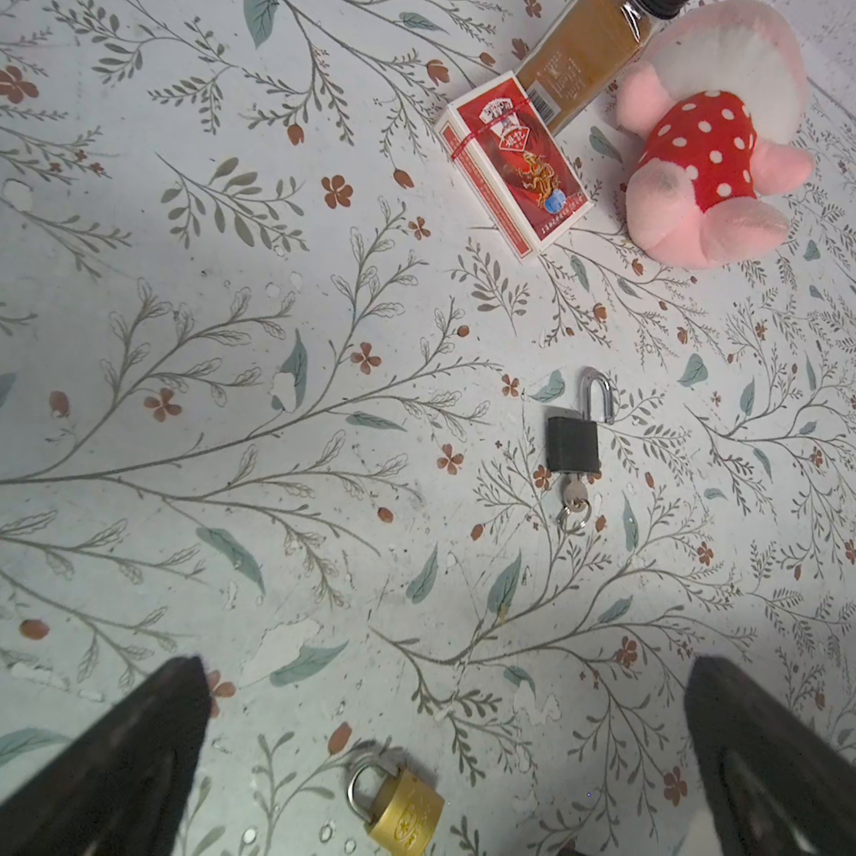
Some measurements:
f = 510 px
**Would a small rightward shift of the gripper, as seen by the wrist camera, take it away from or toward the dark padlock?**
Toward.

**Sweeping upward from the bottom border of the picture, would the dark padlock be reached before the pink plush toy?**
Yes.

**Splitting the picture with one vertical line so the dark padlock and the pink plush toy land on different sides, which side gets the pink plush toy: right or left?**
Right.

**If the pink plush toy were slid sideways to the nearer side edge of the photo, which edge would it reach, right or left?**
Right.

